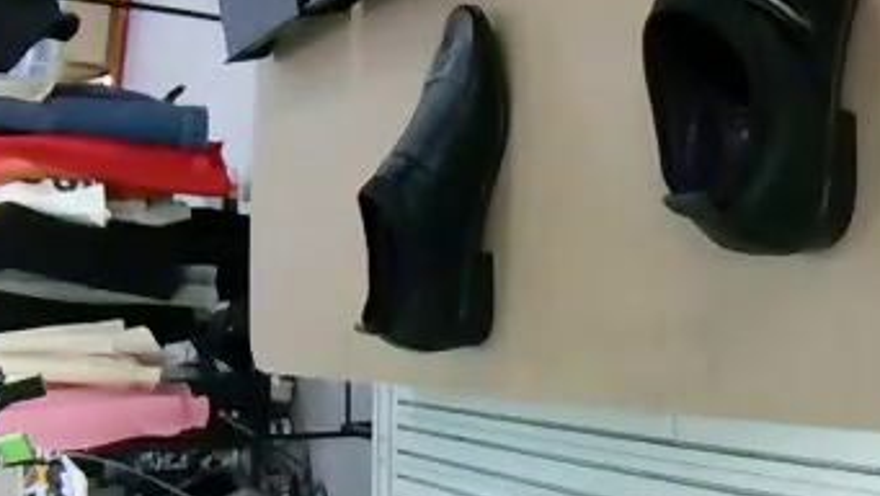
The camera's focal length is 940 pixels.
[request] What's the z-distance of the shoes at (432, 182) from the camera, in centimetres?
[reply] 67.7 cm
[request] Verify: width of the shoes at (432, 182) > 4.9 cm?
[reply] yes
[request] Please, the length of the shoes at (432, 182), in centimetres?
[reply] 26.1 cm
